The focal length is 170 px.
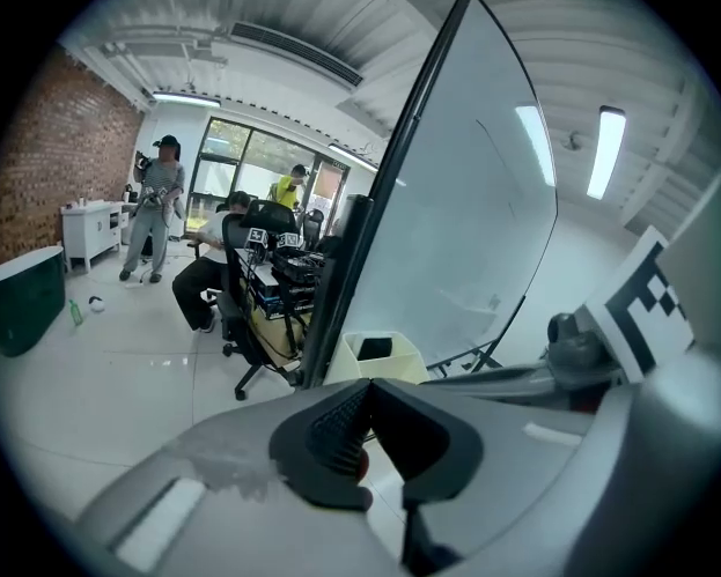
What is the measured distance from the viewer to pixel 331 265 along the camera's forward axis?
179 mm

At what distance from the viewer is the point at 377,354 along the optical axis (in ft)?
0.875

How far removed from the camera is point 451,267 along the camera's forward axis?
0.982 feet

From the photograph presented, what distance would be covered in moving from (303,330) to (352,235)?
28.14 inches

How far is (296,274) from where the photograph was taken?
0.698m

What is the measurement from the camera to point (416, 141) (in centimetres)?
16.1

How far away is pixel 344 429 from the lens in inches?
2.87

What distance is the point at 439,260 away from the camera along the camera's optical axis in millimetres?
274

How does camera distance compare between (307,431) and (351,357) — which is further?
(351,357)

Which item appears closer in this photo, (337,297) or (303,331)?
(337,297)

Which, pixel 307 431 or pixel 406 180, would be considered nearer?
pixel 307 431

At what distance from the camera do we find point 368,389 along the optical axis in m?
0.094

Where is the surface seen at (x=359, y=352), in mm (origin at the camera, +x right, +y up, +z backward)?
(-2, -92, -245)

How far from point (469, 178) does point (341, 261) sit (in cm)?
25.2

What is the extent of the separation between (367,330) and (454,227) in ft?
0.713

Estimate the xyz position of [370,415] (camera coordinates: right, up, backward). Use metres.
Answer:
(0.006, -0.080, -0.095)

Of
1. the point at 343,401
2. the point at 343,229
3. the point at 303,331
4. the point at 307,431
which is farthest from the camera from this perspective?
the point at 303,331

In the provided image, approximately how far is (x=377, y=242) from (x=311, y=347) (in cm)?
15.4

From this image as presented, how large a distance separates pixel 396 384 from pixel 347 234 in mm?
136

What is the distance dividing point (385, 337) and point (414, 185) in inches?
8.73

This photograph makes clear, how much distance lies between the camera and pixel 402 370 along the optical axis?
10.54 inches

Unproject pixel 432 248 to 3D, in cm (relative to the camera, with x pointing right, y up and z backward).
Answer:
(11.0, 6.2, -25.4)

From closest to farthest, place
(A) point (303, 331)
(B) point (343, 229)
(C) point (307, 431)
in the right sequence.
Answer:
(C) point (307, 431)
(B) point (343, 229)
(A) point (303, 331)
